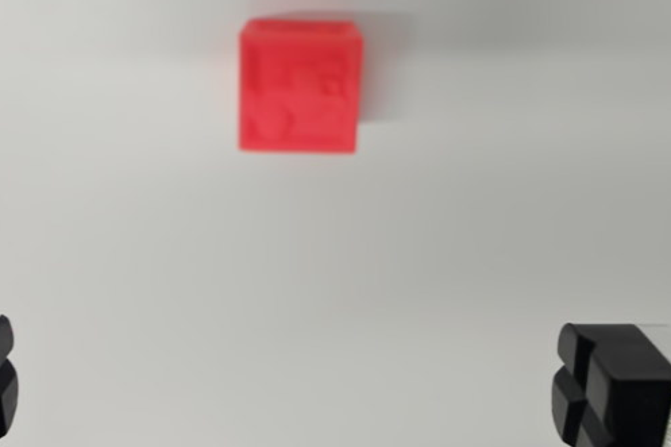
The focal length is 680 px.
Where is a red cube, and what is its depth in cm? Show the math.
Pixel: (299, 64)
Edge pixels: (241, 84), (359, 87)
Size in pixels = sqrt((359 - 241)^2 + (87 - 84)^2) = 118 px
True size: about 5.2 cm
Depth = focal length * true size / size in pixels = 680 * 5.2 / 118 = 30.0 cm
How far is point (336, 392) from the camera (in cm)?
40.6
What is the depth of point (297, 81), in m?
0.301
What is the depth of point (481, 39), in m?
0.344
